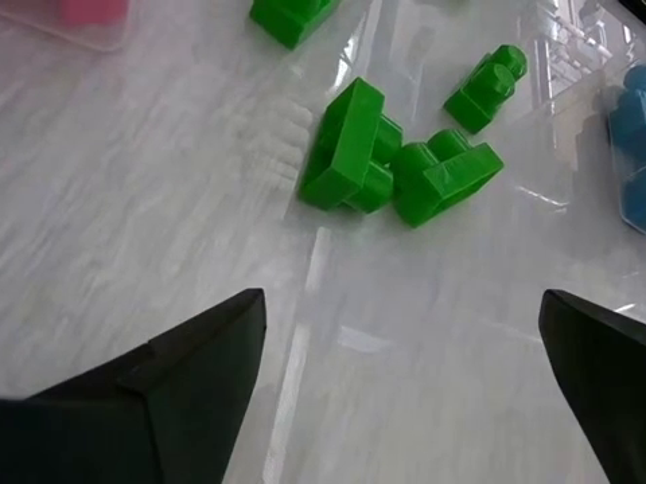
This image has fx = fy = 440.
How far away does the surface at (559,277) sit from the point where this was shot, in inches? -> 11.1
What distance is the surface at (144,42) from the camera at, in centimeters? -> 21.7
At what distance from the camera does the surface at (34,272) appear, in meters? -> 0.161
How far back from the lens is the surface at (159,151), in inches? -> 7.8
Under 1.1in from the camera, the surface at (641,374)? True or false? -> False.
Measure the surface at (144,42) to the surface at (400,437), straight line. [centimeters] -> 22.1
